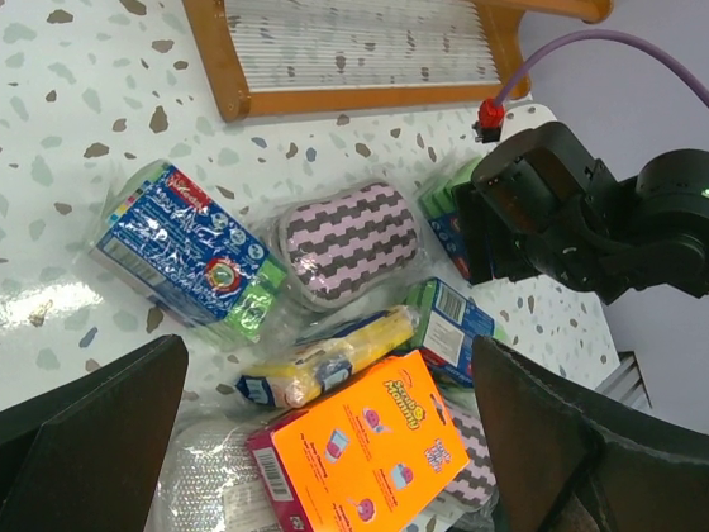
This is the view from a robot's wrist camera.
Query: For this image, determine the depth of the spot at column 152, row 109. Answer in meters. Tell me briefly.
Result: The spot at column 152, row 109 is at a depth of 0.402 m.
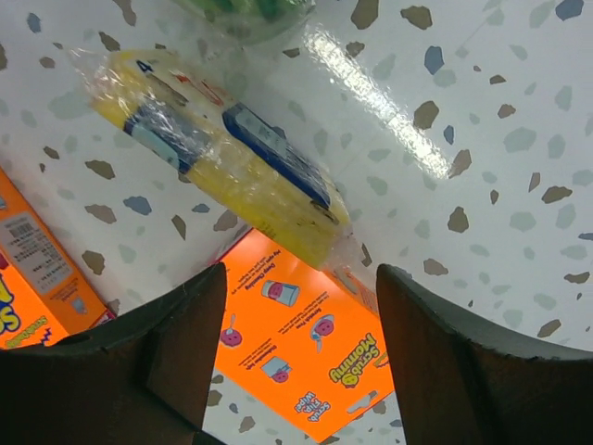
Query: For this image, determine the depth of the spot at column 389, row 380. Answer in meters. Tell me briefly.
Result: The spot at column 389, row 380 is at a depth of 0.251 m.
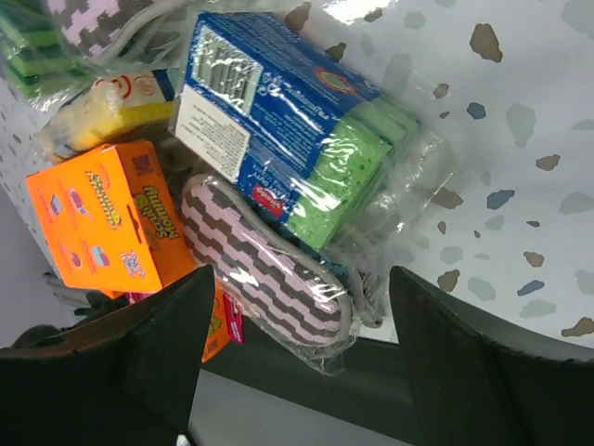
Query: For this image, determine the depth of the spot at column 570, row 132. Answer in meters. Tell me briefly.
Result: The spot at column 570, row 132 is at a depth of 0.167 m.
